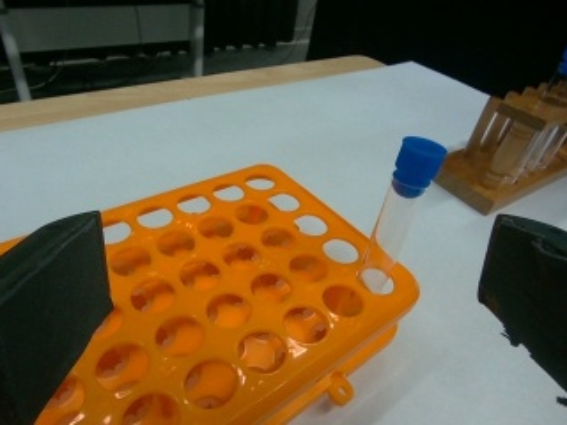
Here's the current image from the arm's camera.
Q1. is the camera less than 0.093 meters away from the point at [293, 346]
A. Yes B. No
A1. B

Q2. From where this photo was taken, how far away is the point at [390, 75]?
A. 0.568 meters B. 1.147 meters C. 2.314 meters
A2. A

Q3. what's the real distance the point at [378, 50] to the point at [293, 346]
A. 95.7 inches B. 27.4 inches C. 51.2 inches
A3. C

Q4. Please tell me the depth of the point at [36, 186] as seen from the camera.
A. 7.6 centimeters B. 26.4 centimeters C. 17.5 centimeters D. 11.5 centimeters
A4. B

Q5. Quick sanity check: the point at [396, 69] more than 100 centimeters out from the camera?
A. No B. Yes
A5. A

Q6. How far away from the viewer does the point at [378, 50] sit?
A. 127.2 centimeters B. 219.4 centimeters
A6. A

